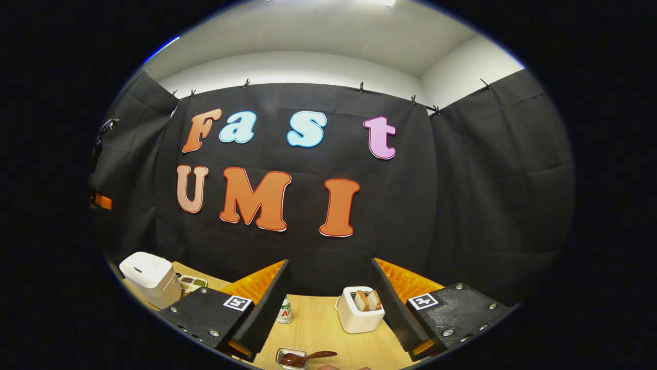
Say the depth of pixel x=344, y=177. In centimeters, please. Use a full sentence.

Measured from the camera, pixel x=344, y=177 is 77.2 centimetres away.

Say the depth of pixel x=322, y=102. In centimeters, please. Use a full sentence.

Measured from the camera, pixel x=322, y=102 is 85.0 centimetres away.

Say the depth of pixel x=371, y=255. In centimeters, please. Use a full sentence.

Measured from the camera, pixel x=371, y=255 is 75.5 centimetres away.

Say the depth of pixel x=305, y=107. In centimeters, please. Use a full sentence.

Measured from the camera, pixel x=305, y=107 is 82.9 centimetres away.

